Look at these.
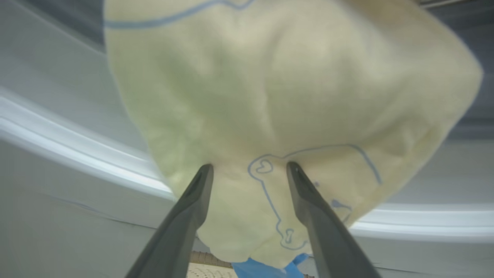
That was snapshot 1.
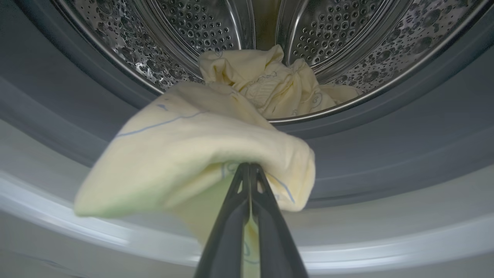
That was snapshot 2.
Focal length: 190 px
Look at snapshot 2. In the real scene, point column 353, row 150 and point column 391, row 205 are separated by 4.9 cm, point to point.
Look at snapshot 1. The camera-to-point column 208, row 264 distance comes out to 19.9 cm.
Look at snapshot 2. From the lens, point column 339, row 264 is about 15.9 cm away.
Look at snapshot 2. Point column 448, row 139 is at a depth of 8.8 cm.
